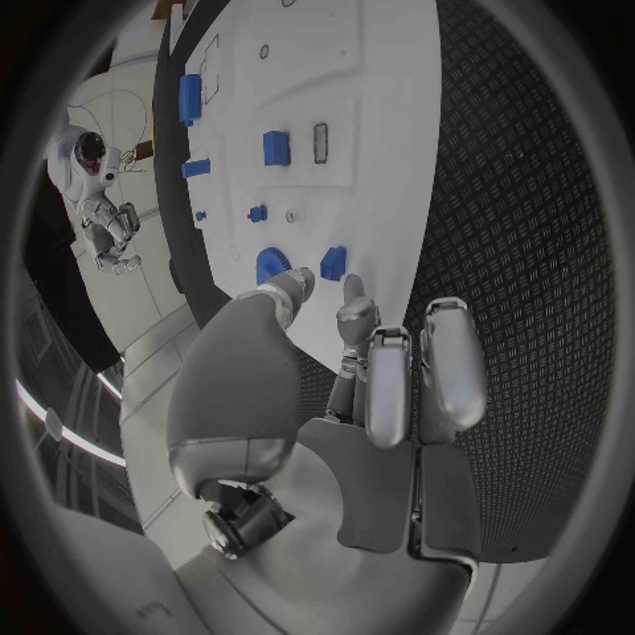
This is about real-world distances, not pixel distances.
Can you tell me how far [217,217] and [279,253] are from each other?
0.427 ft

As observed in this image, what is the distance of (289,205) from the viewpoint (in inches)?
5.97

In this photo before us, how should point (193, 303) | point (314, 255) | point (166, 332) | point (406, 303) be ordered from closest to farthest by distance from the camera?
point (406, 303) → point (314, 255) → point (193, 303) → point (166, 332)

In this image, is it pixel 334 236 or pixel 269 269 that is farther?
pixel 269 269

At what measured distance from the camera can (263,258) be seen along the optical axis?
19.0cm

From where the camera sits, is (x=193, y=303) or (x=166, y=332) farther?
(x=166, y=332)

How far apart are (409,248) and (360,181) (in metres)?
0.048

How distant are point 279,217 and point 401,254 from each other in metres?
0.118

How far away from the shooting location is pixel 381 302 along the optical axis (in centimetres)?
13.5

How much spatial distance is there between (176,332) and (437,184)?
2.555 m

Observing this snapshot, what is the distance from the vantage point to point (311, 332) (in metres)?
0.210

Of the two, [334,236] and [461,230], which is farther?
[334,236]

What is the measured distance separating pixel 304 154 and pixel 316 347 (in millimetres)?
162

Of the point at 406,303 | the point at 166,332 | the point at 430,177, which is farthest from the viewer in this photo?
the point at 166,332

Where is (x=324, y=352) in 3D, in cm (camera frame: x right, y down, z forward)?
(0.5, 3.1, 21.1)

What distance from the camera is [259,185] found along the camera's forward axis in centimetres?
15.4

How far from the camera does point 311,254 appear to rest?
160 millimetres

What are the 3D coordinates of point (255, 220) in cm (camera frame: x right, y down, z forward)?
(-6.6, -8.2, 16.9)

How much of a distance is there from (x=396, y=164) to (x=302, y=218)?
86 millimetres

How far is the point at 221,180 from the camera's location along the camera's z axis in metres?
0.183

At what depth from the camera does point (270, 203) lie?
164 millimetres

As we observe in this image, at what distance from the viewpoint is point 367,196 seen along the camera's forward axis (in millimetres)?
108

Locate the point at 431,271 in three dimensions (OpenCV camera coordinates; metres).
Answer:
(0.077, -0.026, 0.109)
